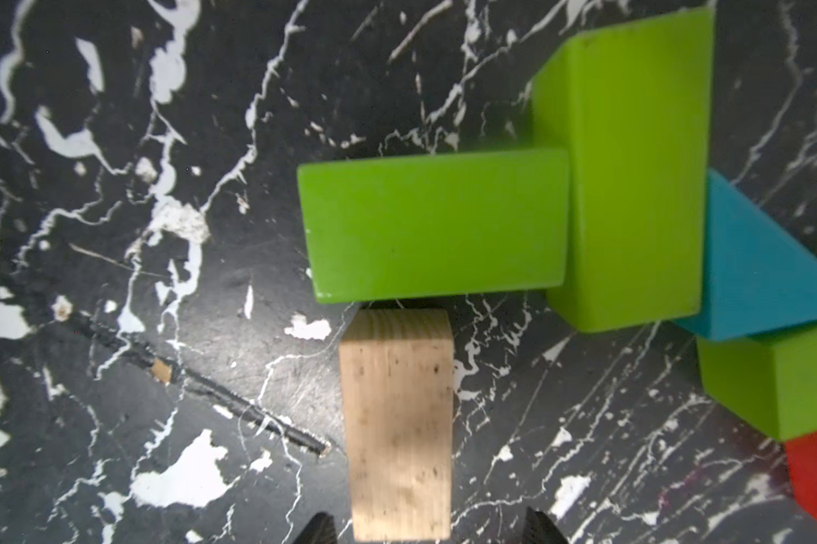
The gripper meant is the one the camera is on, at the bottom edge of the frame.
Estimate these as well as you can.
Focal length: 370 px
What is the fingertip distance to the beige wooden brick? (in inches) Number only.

1.1

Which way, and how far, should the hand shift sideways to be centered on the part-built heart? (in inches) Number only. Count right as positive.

1.7

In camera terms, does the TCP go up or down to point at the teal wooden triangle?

up

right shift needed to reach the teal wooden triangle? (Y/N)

Y.

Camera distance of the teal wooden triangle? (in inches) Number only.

3.5

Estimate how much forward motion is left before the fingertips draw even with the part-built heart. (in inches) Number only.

1.0

